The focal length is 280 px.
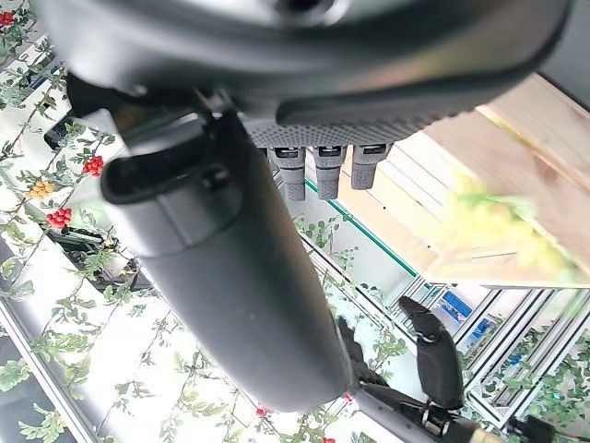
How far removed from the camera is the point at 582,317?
3.054ft

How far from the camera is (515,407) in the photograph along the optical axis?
904mm

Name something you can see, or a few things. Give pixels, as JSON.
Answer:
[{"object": "grapes", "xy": [498, 231]}]

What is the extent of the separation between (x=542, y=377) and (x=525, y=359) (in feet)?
0.221

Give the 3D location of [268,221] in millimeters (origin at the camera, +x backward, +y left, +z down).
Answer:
(-63, 6, -2)

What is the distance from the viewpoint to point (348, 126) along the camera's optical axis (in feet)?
0.240

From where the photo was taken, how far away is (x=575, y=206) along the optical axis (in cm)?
30.1

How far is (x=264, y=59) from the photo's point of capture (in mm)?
45

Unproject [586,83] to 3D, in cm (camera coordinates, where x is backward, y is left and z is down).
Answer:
(-27.2, -29.3, -14.6)

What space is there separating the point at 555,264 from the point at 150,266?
1.425ft

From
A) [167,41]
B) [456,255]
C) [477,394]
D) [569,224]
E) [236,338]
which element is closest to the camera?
[167,41]

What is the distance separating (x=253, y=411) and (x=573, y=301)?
1266mm

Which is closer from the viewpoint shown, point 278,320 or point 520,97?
point 278,320

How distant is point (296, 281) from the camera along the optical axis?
74mm

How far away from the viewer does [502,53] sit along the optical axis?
0.142 ft

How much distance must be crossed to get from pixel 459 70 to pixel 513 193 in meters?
0.341

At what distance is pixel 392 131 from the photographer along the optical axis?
0.080 meters

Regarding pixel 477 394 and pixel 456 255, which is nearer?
pixel 456 255
